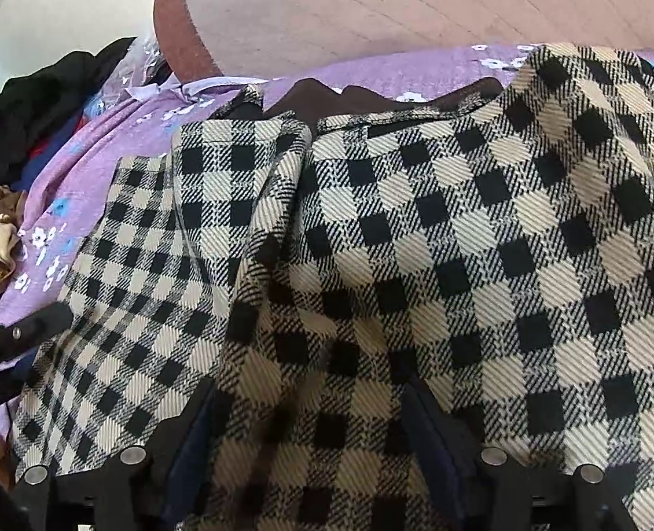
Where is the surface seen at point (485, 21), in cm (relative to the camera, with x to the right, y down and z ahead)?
(15.9, -24.2, 26.0)

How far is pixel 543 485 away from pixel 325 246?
0.111m

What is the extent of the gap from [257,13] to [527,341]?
0.394m

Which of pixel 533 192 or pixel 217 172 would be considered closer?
pixel 533 192

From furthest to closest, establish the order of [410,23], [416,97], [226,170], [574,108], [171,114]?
1. [171,114]
2. [410,23]
3. [416,97]
4. [226,170]
5. [574,108]

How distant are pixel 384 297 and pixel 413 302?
11mm

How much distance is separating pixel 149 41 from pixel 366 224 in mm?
569

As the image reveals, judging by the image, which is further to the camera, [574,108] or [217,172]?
[217,172]

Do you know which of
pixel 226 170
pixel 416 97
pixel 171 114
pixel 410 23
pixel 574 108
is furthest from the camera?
pixel 171 114

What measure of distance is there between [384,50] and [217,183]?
27.0 cm

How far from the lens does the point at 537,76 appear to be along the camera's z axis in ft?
0.346

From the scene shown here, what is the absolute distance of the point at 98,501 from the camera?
0.049 m

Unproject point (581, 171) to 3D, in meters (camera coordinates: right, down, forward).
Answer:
(0.090, -0.034, 0.098)

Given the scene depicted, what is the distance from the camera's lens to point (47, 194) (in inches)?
14.04

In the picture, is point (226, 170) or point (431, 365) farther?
point (226, 170)

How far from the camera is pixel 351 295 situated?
0.442 feet

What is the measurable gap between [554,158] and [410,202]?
0.198ft

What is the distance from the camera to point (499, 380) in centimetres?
10.2

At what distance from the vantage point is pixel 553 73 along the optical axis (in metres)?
0.099

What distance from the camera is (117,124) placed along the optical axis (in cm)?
38.9

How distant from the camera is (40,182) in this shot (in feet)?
1.176

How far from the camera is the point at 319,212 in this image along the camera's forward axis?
139mm

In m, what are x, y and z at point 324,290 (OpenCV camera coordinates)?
(-0.001, 0.010, 0.137)
